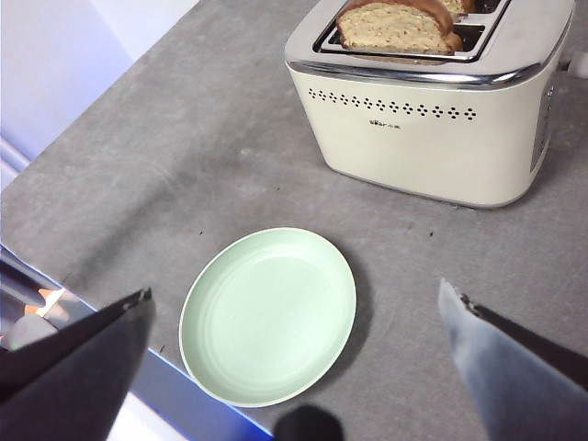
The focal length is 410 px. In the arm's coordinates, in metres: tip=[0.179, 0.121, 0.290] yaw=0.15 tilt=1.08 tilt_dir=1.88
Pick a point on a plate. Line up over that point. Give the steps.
Plate: pixel (268, 312)
Where the gripper would land: below the picture
Gap right in the picture ~ -0.113 m
Gap up in the picture ~ 0.143 m
Picture right, in the arm's axes = (cos(yaw), sin(yaw)) = (cos(0.15), sin(0.15)) = (0.989, 0.149)
Picture up, in the arm's axes = (-sin(yaw), cos(yaw)) = (-0.149, 0.989)
Move = gap right * picture right + gap up * picture up = -0.113 * (0.989, 0.149) + 0.143 * (-0.149, 0.989) = (-0.133, 0.125) m
Target = tip + move = (0.179, 0.121) + (-0.133, 0.125) = (0.046, 0.246) m
Distance to move = sqrt((-0.133)**2 + 0.125**2) = 0.183 m
Lined up before moving (within 0.02 m)? 0.183 >= 0.02, so no
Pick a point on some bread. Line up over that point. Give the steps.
Bread: pixel (417, 27)
Where the gripper would land: below the picture
Gap right in the picture ~ 0.079 m
Gap up in the picture ~ 0.274 m
Picture right, in the arm's axes = (cos(yaw), sin(yaw)) = (cos(0.15), sin(0.15)) = (0.989, 0.149)
Picture up, in the arm's axes = (-sin(yaw), cos(yaw)) = (-0.149, 0.989)
Move = gap right * picture right + gap up * picture up = 0.079 * (0.989, 0.149) + 0.274 * (-0.149, 0.989) = (0.037, 0.283) m
Target = tip + move = (0.179, 0.121) + (0.037, 0.283) = (0.216, 0.404) m
Distance to move = sqrt(0.037**2 + 0.283**2) = 0.285 m
Lined up before moving (within 0.02 m)? 0.285 >= 0.02, so no
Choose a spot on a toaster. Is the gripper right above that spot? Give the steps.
Toaster: pixel (450, 128)
Where the gripper would land: below the picture
Gap right in the picture ~ 0.095 m
Gap up in the picture ~ 0.229 m
Picture right, in the arm's axes = (cos(yaw), sin(yaw)) = (cos(0.15), sin(0.15)) = (0.989, 0.149)
Picture up, in the arm's axes = (-sin(yaw), cos(yaw)) = (-0.149, 0.989)
Move = gap right * picture right + gap up * picture up = 0.095 * (0.989, 0.149) + 0.229 * (-0.149, 0.989) = (0.060, 0.241) m
Target = tip + move = (0.179, 0.121) + (0.060, 0.241) = (0.239, 0.362) m
Distance to move = sqrt(0.060**2 + 0.241**2) = 0.248 m
Lined up (within 0.02 m)? 0.248 >= 0.02, so no
